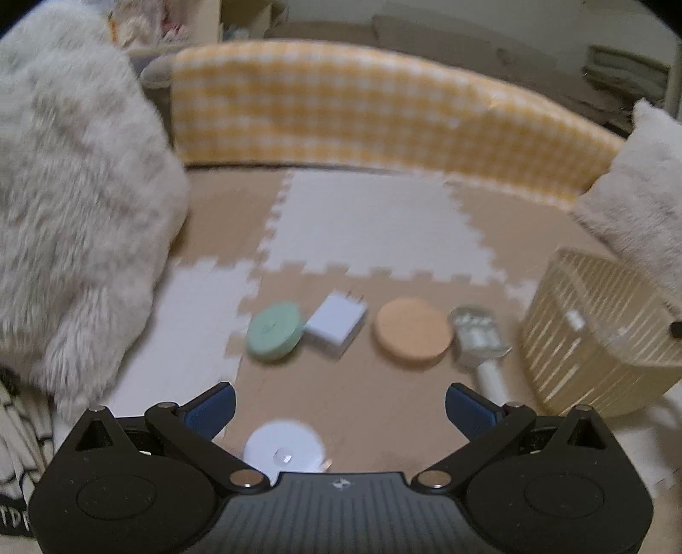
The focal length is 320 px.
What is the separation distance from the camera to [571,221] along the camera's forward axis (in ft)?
1.79

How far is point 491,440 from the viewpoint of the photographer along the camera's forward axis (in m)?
0.07

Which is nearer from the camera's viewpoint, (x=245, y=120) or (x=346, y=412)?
(x=346, y=412)

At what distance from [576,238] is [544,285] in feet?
1.26

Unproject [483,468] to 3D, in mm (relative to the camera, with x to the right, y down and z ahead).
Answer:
(34, 44, 59)

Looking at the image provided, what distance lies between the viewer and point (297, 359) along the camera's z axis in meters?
0.25

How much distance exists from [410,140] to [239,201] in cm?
30.7

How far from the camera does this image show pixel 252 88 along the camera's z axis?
45.0 cm

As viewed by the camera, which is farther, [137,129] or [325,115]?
[325,115]

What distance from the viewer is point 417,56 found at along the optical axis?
1237mm

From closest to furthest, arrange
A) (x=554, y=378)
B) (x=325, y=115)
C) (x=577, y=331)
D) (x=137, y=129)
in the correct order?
(x=577, y=331) < (x=554, y=378) < (x=137, y=129) < (x=325, y=115)

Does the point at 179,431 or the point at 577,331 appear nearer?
the point at 179,431

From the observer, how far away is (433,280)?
339mm

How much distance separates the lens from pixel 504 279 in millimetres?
356

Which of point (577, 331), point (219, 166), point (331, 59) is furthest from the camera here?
point (219, 166)

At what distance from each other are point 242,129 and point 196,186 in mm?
126

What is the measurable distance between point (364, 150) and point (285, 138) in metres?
0.14

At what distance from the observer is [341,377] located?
0.24 metres

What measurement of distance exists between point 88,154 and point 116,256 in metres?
0.09

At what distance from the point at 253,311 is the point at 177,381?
0.10 m

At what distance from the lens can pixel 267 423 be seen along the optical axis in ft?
0.67

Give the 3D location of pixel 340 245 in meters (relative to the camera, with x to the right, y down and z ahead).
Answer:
(-0.001, -0.037, 0.375)

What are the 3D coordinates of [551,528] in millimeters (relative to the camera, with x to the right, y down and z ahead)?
(38, 43, 33)
